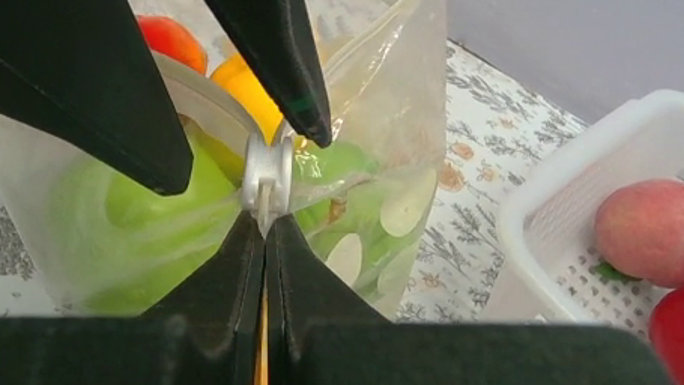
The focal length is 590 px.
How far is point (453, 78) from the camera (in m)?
0.545
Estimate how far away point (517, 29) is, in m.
0.580
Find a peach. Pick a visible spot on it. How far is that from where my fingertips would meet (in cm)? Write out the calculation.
Where the fingertips would meet: at (265, 219), depth ≈ 14.9 cm
Peach: at (659, 227), depth ≈ 37.7 cm
Forward = object depth - fingertip depth = 37.7 - 14.9 = 22.8 cm
Right of the fingertips ≈ 25.2 cm
Down from the fingertips ≈ 3.5 cm
Distance = √(forward² + right² + down²) = √(22.8² + 25.2² + 3.5²) = 34.2 cm
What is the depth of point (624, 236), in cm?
39.1
